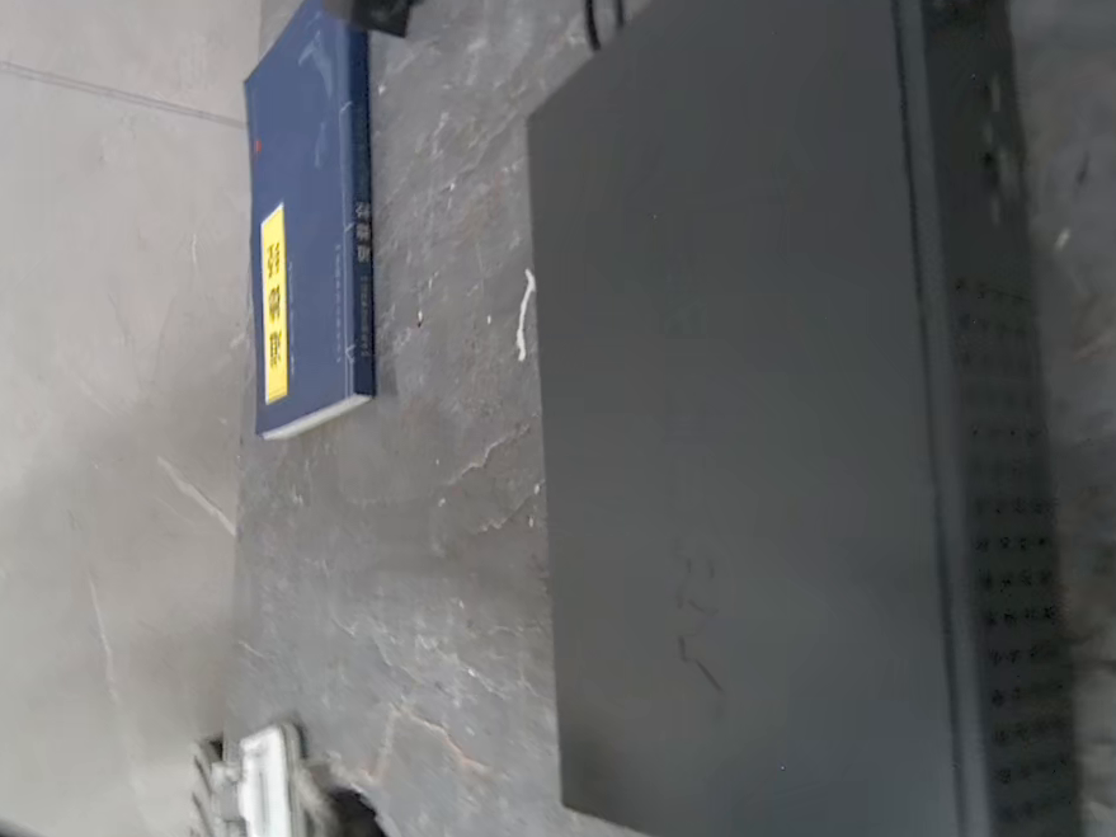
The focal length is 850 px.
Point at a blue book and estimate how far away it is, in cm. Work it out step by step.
Location: (310, 142)
Opposite edges: (304, 1), (317, 423)
Apparent size = sqrt((317 - 304)^2 + (423 - 1)^2) = 422 px
Physical size ≈ 18.9 cm
Depth = focal length * physical size / apparent size = 850 * 18.9 / 422 = 38.1 cm
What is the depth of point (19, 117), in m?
0.55
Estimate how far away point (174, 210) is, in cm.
60.6
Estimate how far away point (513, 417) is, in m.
0.27
